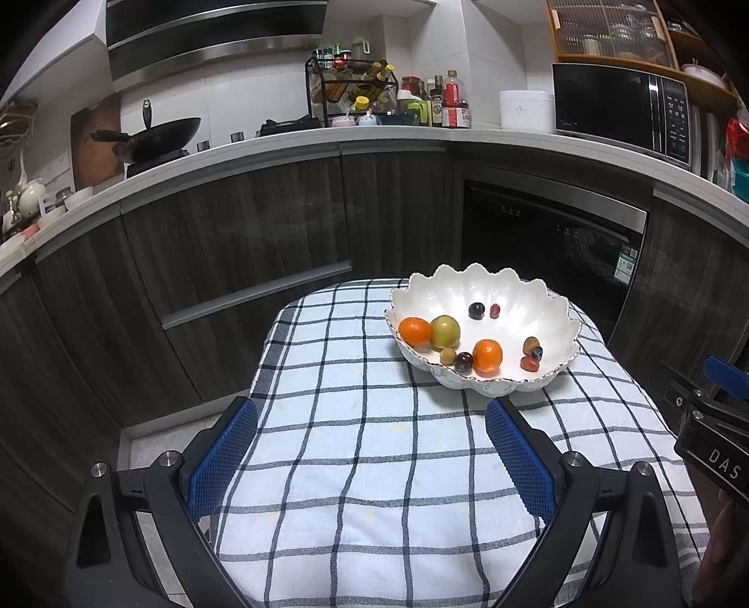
Which way, right or left in the image, would the wok be shoved if the green fruit near (445, 330) were pushed straight into it?
=> left
To drag the wok away from the green fruit near (445, 330), should I pull it leftward in the picture?
=> yes
If I pad the canvas so the white scalloped bowl near (529, 311) ends up centred, which side needs no padding, left or right?
=> left
